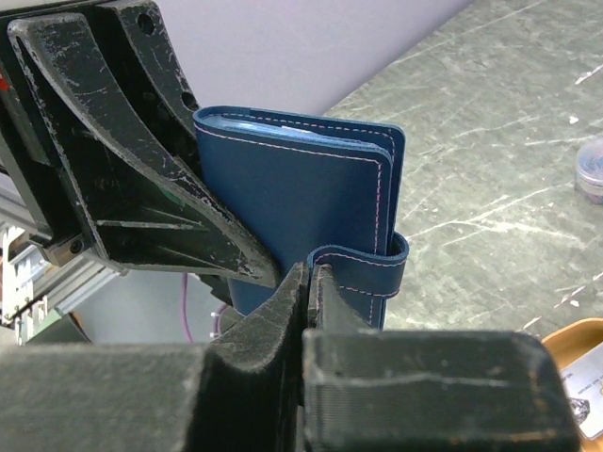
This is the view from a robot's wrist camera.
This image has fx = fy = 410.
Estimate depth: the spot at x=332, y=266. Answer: 14.9 centimeters
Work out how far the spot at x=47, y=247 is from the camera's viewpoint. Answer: 17.7 centimeters
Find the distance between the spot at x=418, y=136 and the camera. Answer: 63.8 centimeters
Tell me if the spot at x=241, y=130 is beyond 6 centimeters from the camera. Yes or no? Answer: yes
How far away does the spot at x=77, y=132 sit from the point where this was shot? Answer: 15.4 centimeters
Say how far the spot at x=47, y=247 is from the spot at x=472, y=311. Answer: 44.2 centimeters
